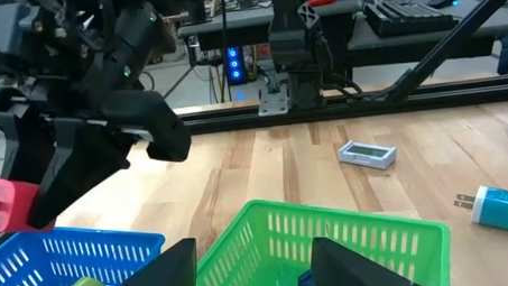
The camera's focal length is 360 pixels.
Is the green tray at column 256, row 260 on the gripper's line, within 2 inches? No
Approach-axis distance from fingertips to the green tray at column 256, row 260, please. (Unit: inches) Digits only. 6.9
